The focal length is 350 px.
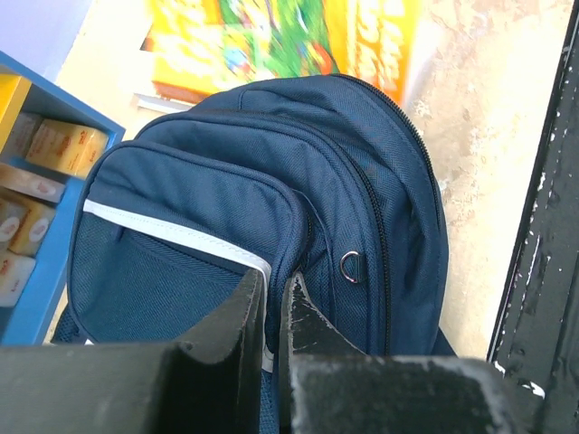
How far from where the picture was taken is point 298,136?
0.570 ft

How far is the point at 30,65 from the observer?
1.854 feet

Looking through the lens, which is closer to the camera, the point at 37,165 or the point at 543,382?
the point at 543,382

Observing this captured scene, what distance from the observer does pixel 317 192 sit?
16.5 centimetres

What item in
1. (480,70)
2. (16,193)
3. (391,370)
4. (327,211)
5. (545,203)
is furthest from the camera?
(16,193)

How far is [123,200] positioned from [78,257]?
0.246 feet

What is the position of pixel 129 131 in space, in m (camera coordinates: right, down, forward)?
(-0.235, -0.125, 0.497)

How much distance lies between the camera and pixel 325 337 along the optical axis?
7.9 cm

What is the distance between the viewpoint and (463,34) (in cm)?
37.3

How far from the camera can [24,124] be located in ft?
1.572

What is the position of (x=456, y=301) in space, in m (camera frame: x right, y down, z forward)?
(0.145, 0.073, 0.315)

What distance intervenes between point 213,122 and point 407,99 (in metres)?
0.247

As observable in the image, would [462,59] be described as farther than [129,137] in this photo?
No

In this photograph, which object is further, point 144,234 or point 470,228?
point 470,228

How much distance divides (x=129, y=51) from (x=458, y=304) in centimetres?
57.2

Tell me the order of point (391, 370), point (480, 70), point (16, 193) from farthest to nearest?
point (16, 193) → point (480, 70) → point (391, 370)

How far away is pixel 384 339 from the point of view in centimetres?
15.4

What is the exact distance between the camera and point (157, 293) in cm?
20.2

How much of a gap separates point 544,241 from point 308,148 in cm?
25.4

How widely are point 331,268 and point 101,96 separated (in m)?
0.539

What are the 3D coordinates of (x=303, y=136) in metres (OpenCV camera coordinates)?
(0.004, -0.040, 0.172)

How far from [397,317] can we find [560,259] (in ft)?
0.699

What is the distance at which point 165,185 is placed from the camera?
20.5cm
